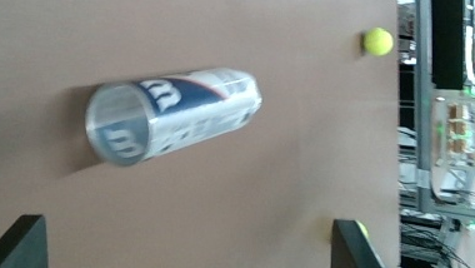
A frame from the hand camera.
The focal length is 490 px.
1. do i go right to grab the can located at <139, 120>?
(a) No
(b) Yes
a
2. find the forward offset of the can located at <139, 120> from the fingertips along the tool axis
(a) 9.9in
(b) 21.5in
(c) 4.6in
a
